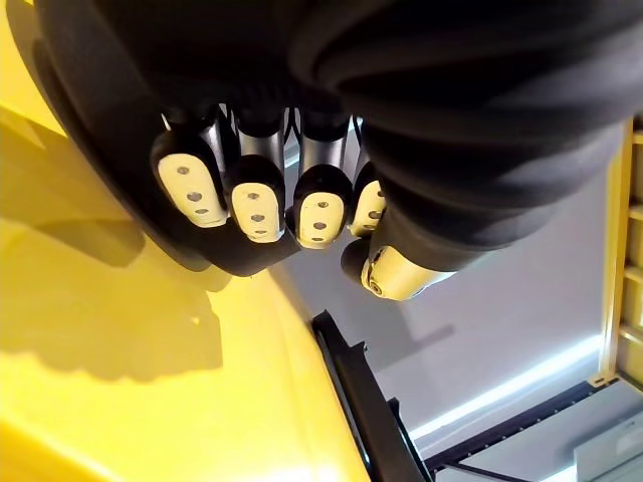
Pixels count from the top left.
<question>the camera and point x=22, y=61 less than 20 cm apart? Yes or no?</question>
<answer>Yes.</answer>
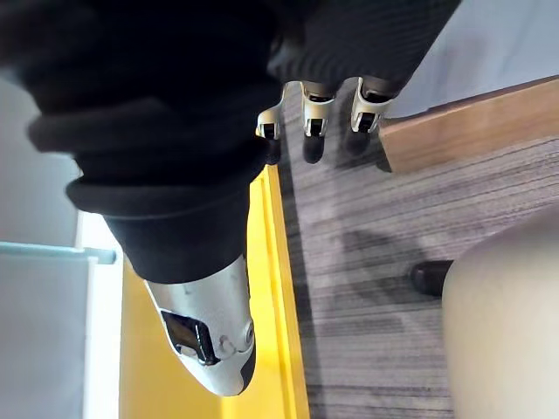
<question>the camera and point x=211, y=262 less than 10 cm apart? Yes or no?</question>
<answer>Yes.</answer>
